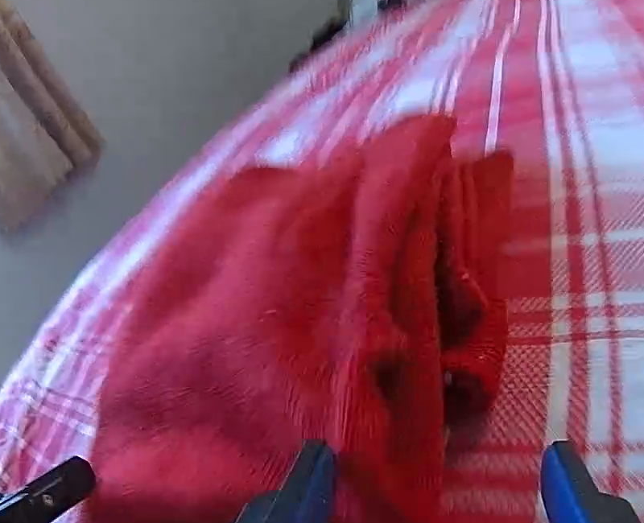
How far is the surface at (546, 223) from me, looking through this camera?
About 21.3cm.
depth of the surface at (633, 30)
The surface at (633, 30) sits about 36.3cm away.
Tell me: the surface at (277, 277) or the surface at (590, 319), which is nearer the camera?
The surface at (590, 319) is in front.
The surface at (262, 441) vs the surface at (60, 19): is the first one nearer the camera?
Yep.
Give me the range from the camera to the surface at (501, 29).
About 54.3cm.
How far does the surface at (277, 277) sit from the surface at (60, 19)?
Somewhere around 165.9cm.
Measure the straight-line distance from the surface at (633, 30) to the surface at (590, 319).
Roughly 37.1cm.
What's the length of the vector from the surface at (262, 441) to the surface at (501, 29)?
Close to 57.4cm.
